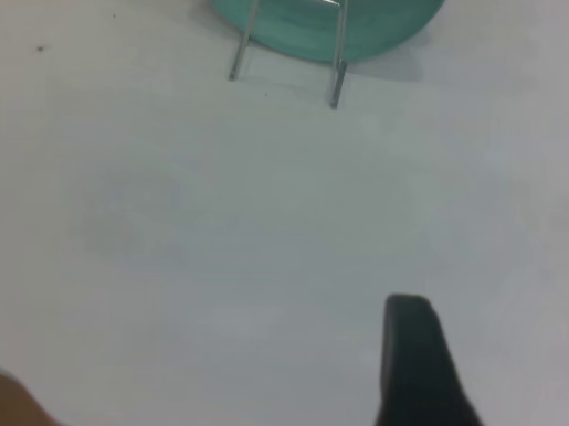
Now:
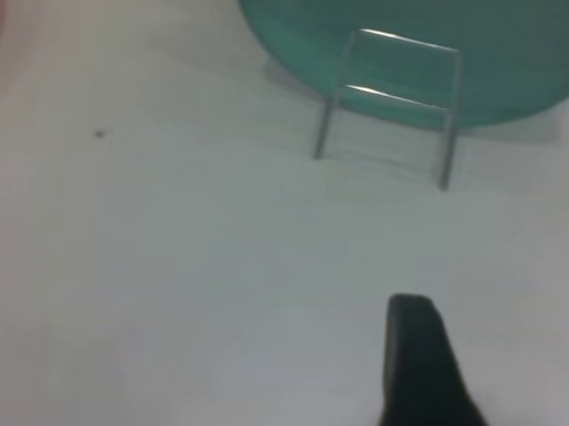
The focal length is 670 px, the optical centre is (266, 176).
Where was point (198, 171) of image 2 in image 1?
[128, 82]
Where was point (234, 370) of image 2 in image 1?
[152, 232]
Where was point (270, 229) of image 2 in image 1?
[189, 129]
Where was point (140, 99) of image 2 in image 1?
[80, 26]
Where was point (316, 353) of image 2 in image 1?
[224, 222]
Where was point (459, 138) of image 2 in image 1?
[346, 74]
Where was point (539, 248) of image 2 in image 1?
[406, 154]
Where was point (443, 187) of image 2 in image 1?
[333, 107]
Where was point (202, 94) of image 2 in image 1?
[135, 26]
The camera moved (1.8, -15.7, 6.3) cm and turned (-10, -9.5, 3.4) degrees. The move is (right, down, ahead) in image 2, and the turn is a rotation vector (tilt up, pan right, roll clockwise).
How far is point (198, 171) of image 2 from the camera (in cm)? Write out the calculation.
Match in image 1: (128, 82)
Lens distortion: small
With the camera's turn undone = (128, 82) rotated by (10, 9.5, -3.4) degrees = (229, -33)
Disparity in y = -33 - 171 = -204 px
Pixels from centre = -33 - 176 = -209 px
Depth = (focal length · move down - pixels from centre · move ahead) / disparity = (670 · (-15.7) - (-209) · 6.3) / (-204) = (-10519 - (-1316.7)) / (-204) = -9202.3 / (-204) = 45.1 cm
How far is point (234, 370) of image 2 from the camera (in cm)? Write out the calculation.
Match in image 1: (152, 232)
Lens distortion: small
With the camera's turn undone = (152, 232) rotated by (10, 9.5, -3.4) degrees = (264, 118)
Disparity in y = 118 - 370 = -252 px
Pixels from centre = 118 - 176 = -58 px
Depth = (focal length · move down - pixels from centre · move ahead) / disparity = (670 · (-15.7) - (-58) · 6.3) / (-252) = (-10519 - (-365.4)) / (-252) = -10153.6 / (-252) = 40.3 cm
